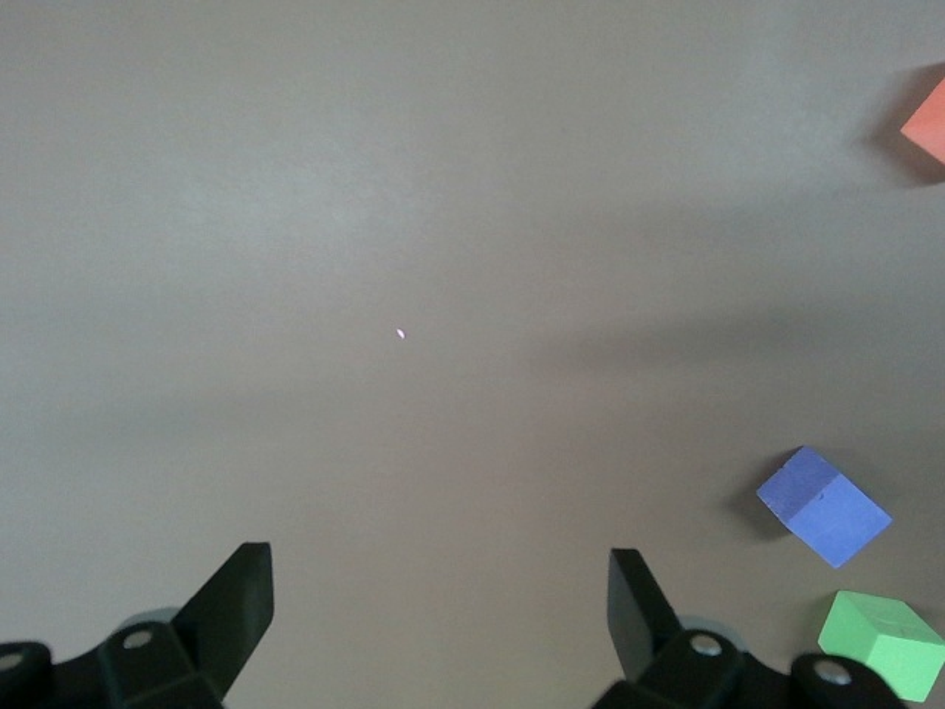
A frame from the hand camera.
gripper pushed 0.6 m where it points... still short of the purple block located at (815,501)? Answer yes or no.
No
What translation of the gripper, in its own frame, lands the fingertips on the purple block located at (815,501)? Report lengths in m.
Right by 0.276 m; down by 0.073 m; forward by 0.277 m
